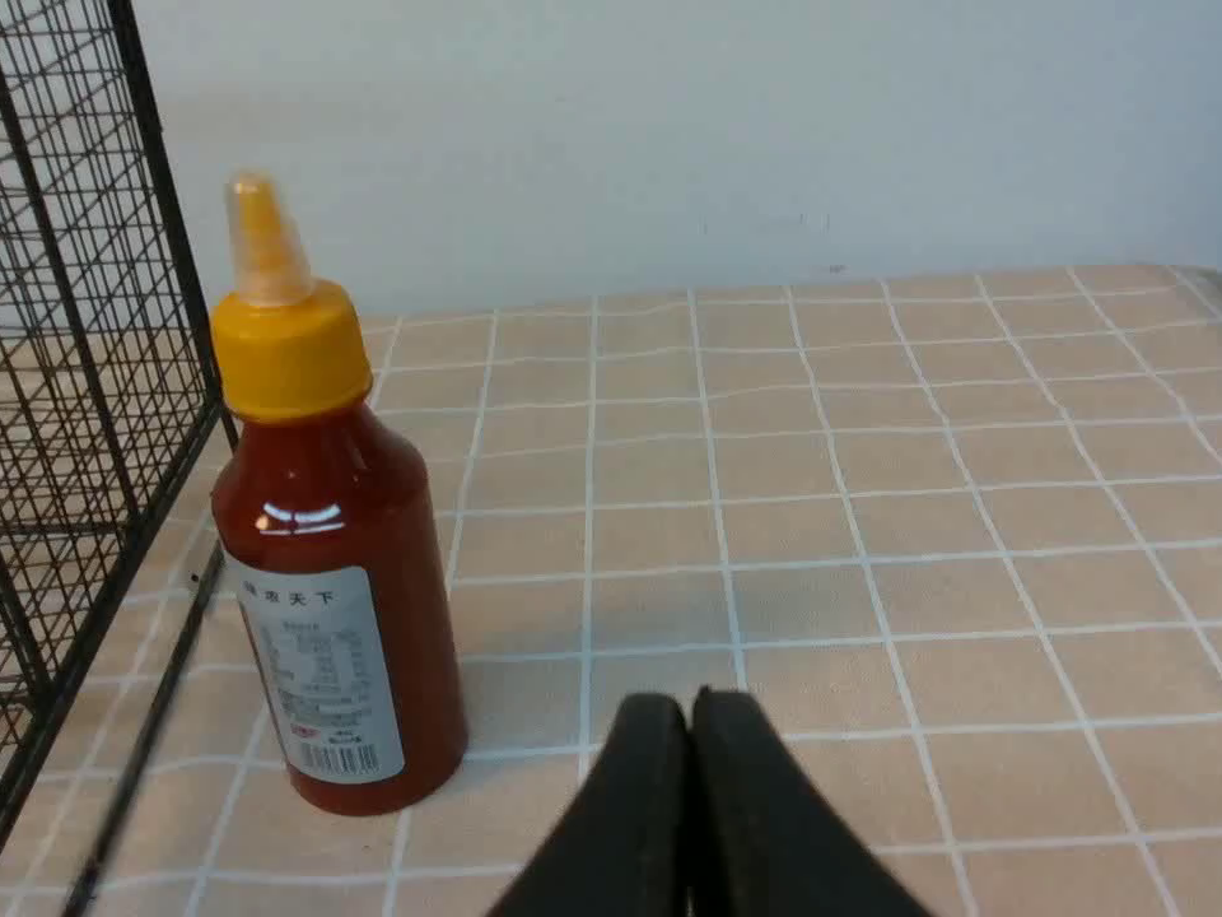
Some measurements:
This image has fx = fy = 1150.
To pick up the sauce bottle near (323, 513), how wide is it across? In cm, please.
About 4.9 centimetres.

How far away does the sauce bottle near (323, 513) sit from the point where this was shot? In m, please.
About 0.262 metres.

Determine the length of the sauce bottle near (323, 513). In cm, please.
About 16.2 centimetres.

